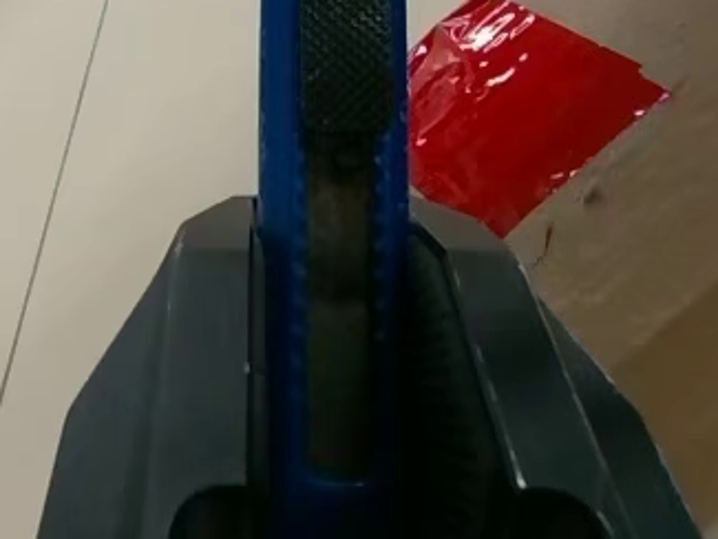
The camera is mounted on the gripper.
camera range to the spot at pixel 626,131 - 16.2 cm
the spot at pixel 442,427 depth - 7.0 cm
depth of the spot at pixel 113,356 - 7.0 cm
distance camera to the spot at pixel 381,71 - 7.6 cm
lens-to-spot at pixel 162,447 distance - 6.1 cm
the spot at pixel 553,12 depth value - 18.9 cm
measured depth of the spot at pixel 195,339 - 6.8 cm
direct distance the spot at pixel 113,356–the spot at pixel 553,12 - 14.8 cm
